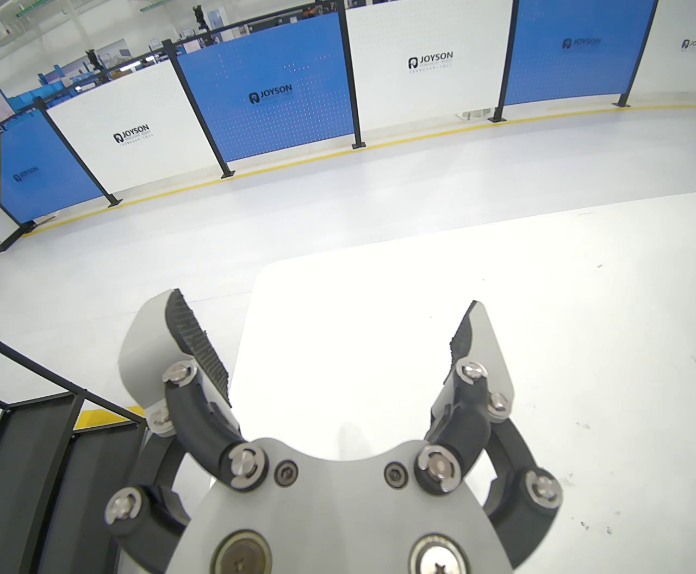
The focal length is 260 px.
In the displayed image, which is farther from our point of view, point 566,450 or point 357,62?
point 357,62

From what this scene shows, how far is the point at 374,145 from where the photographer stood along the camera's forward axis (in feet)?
8.676

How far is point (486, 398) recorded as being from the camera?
0.265ft

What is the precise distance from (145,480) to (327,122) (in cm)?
292.3

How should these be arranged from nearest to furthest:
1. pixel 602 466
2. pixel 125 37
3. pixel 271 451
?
pixel 271 451 < pixel 602 466 < pixel 125 37

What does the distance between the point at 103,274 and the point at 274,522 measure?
105.22 inches

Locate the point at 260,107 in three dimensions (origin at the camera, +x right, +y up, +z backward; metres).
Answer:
(-0.716, 1.708, -2.308)

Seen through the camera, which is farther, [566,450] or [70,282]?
[70,282]

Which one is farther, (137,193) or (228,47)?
(137,193)

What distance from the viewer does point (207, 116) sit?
2.302 m

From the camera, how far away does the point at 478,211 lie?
1.670m

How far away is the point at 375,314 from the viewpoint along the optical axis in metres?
0.381

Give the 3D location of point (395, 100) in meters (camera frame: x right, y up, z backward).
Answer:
(0.527, 1.805, -2.357)

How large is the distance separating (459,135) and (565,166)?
1009 mm

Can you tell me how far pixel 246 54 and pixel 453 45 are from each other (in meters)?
1.730

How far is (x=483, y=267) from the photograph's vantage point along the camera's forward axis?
0.407 m

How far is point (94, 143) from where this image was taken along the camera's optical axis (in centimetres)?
225.4

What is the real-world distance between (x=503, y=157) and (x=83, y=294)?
3.457 meters

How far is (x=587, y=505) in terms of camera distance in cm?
20.3

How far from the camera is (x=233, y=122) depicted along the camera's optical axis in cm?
237.2

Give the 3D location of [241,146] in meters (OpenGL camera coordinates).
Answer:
(-0.974, 1.470, -2.534)

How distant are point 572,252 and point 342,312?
0.380 meters

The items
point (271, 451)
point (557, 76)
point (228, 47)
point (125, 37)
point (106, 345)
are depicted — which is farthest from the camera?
point (125, 37)
